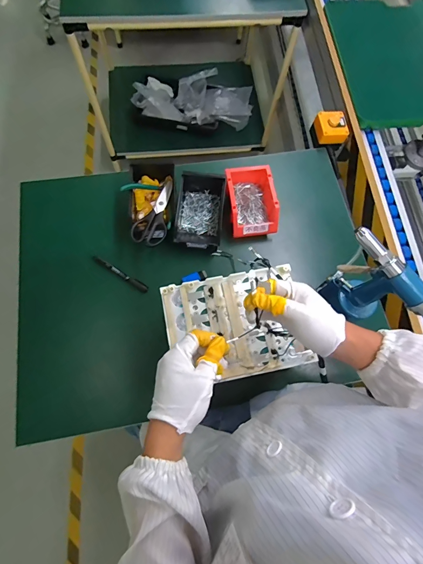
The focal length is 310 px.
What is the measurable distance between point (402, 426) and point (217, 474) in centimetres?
22.2

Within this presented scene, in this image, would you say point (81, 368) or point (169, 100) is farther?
point (169, 100)

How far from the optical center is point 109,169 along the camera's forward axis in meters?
1.769

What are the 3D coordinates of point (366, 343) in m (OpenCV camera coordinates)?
(0.189, 0.075, 0.380)

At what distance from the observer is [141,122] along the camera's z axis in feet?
5.472

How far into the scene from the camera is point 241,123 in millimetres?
1739

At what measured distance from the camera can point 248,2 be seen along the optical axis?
45.73 inches

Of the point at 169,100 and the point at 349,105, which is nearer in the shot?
the point at 349,105

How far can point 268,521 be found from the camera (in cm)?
25.5

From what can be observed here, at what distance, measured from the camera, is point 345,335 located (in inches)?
15.08

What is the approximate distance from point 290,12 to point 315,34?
141 millimetres

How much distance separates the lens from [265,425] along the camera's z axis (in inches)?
15.39

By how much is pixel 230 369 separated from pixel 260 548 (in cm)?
27.7

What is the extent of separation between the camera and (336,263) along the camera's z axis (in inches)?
32.67

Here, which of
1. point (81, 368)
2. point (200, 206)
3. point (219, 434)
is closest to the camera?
point (219, 434)

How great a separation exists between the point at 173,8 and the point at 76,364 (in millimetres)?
1442

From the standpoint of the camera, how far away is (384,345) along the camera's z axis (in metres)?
0.373

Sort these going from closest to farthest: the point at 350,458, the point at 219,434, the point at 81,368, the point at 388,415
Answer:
1. the point at 350,458
2. the point at 388,415
3. the point at 219,434
4. the point at 81,368

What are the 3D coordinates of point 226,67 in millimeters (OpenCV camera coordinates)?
(94, -1311, 1902)

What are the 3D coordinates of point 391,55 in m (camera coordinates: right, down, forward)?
(0.637, -0.802, 1.105)

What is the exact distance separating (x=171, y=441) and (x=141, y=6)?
1.667 meters

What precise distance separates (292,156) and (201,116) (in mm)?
1135

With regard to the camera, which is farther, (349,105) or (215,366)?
(349,105)
